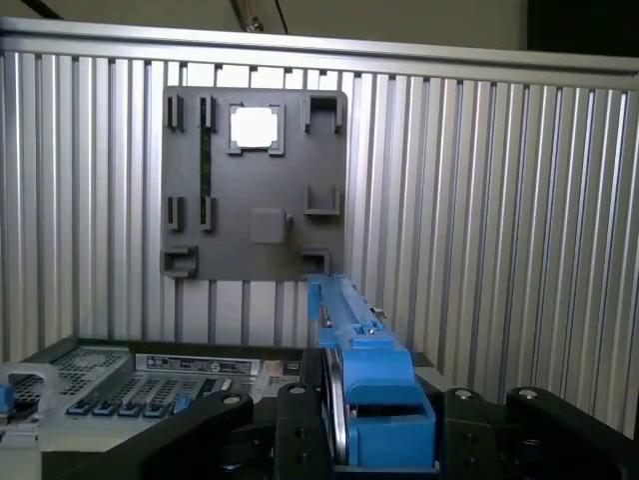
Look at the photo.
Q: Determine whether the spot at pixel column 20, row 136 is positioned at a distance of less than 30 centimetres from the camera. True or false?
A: false
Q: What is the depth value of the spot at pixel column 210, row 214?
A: 43.2 centimetres
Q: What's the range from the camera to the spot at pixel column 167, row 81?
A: 44.8 centimetres
